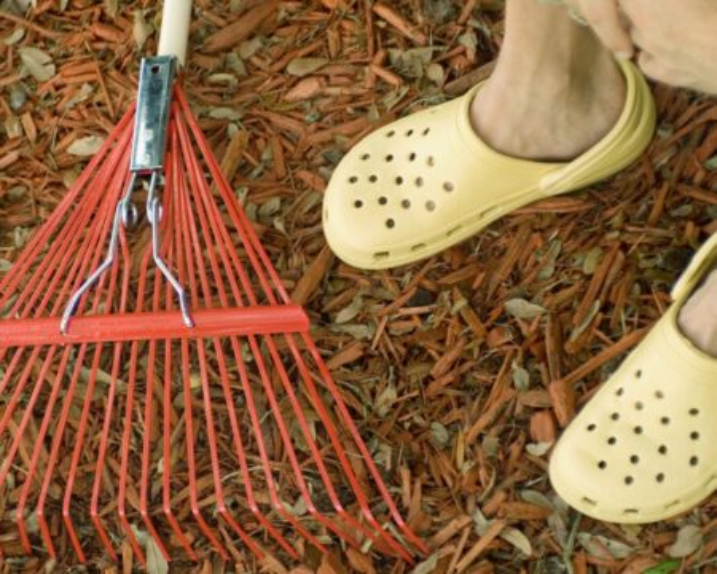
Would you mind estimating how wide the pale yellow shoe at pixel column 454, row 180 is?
It's about 0.10 metres across.
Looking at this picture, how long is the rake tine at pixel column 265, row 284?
Roughly 0.38 metres at its longest.
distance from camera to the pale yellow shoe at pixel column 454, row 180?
It's 1.24 metres away.
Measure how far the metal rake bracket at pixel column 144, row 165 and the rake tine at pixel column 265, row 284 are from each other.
Looks like 0.13 metres.
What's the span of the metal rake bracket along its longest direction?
0.22 metres.
